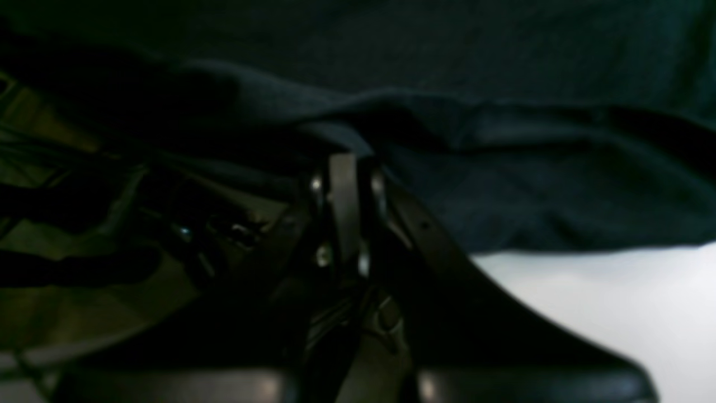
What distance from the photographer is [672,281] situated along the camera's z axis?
135 millimetres

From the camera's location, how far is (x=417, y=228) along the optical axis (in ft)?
0.259

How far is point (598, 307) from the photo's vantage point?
137 millimetres

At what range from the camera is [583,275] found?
0.449ft

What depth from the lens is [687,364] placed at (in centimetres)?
12.7

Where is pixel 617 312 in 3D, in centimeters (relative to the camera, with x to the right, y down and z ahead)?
(11.6, 4.9, 13.6)

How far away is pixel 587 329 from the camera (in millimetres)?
135

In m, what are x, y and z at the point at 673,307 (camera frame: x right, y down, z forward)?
(0.139, 0.047, 0.133)

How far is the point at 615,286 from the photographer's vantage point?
13.8cm

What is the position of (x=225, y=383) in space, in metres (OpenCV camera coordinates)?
(-0.016, 0.022, 0.037)

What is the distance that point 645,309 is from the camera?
13.5 centimetres

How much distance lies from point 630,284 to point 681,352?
0.107 ft

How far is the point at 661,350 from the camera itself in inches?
5.11
